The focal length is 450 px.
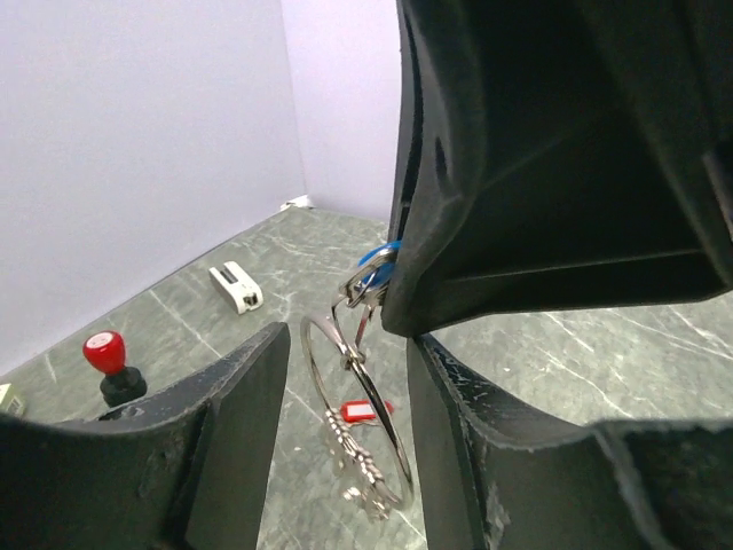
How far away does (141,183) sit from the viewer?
626mm

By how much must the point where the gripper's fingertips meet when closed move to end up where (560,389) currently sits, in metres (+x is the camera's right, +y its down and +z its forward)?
(0.189, 0.089, 0.286)

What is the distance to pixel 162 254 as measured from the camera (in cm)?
68.6

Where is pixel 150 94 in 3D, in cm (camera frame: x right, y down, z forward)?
(-29.0, -24.8, 60.0)

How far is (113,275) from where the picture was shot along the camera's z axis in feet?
2.058

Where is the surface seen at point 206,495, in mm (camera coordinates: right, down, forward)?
(-26, 36, 74)

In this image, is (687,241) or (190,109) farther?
(190,109)

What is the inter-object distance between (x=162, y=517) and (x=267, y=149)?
0.808 metres

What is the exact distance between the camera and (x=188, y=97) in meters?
0.649

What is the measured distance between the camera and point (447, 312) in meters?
0.114

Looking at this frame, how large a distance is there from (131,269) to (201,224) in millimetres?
134

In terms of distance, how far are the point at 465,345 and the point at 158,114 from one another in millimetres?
515

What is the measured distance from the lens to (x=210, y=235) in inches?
29.66

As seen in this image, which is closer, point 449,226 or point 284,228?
point 449,226

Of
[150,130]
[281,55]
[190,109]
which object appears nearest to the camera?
[150,130]

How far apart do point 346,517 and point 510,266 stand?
315mm

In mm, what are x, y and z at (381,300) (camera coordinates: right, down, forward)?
(4, 6, 119)

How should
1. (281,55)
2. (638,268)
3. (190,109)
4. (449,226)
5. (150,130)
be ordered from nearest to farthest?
(449,226)
(638,268)
(150,130)
(190,109)
(281,55)

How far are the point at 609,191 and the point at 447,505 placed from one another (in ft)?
0.189

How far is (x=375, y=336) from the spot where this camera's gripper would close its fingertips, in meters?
0.377

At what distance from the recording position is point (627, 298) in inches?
3.62

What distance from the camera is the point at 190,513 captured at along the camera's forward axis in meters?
0.068

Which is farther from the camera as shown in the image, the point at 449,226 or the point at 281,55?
the point at 281,55

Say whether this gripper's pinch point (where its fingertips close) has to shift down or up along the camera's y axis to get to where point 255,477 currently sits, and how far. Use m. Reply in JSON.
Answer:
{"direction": "down", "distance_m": 0.029}

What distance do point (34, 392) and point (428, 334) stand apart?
52.6 centimetres

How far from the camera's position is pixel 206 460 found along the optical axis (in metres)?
0.073

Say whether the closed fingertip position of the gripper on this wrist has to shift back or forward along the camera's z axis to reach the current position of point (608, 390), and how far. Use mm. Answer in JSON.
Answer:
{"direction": "forward", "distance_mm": 280}
